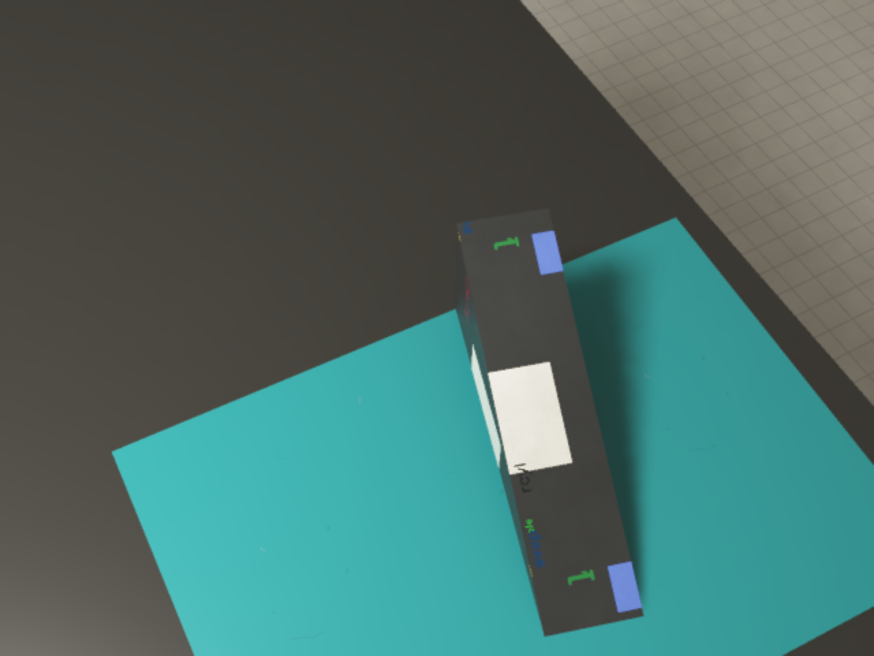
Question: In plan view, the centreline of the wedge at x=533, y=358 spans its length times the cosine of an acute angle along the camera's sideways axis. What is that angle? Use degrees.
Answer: 78

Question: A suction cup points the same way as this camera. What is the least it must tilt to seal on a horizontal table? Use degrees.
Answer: 35

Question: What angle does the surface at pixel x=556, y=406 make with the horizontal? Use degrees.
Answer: 20

